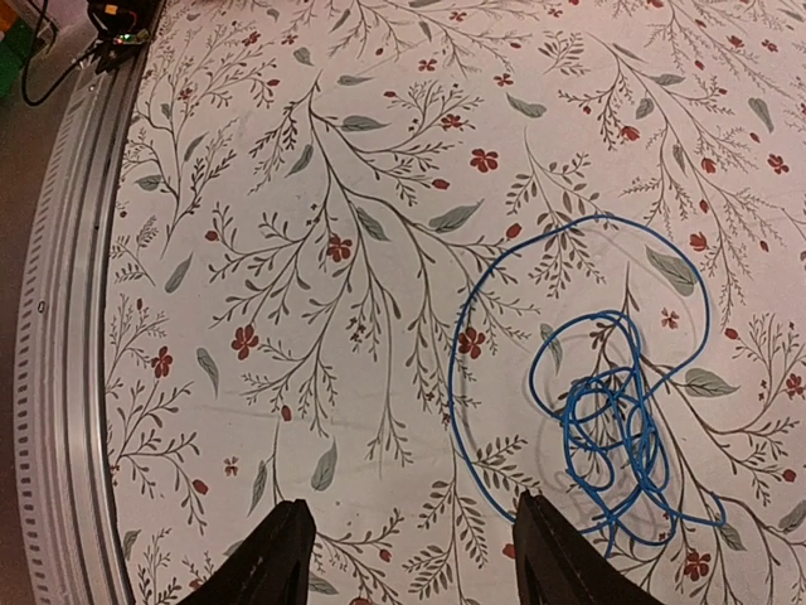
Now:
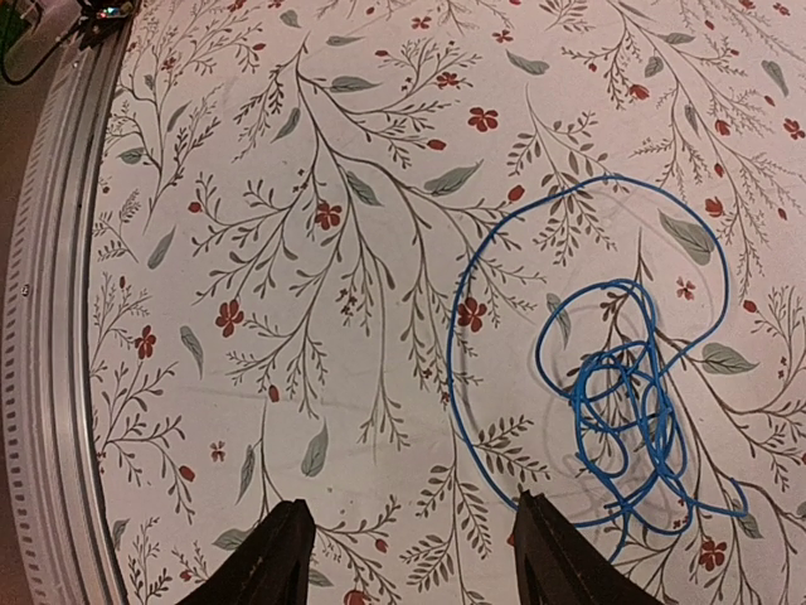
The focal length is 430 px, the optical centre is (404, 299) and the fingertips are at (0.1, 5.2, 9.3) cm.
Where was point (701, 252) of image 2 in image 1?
[685, 284]
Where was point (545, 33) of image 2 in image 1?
[544, 76]
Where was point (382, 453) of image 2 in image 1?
[387, 469]
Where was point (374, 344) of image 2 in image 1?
[381, 369]
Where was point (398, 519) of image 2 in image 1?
[401, 531]
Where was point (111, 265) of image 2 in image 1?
[128, 287]
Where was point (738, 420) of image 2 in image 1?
[720, 439]
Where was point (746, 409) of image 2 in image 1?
[727, 429]
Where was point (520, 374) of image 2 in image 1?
[515, 398]
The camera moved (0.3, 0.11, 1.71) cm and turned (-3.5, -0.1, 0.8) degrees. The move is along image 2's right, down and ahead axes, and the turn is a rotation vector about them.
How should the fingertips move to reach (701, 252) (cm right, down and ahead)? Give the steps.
In image 1: (685, 284)
Lens distortion: too large to triangulate
Depth by eye ≈ 17.1 cm
Right of the camera ≈ 14.2 cm
Down from the camera ≈ -2.2 cm
Offset = (right, down, depth) - fingertips = (14.2, -2.2, 17.1) - (0.1, 5.2, 9.3) = (14.1, -7.4, 7.8) cm
Would closing now pinch that exact spot? no
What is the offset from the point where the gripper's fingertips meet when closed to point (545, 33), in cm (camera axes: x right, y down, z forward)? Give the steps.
In image 1: (544, 76)
Lens distortion: too large to triangulate
Depth by eye ≈ 21.9 cm
Right of the camera ≈ 8.7 cm
Down from the camera ≈ -16.3 cm
Offset = (right, down, depth) - fingertips = (8.7, -16.3, 21.9) - (0.1, 5.2, 9.3) = (8.6, -21.5, 12.6) cm
Would closing now pinch that exact spot? no
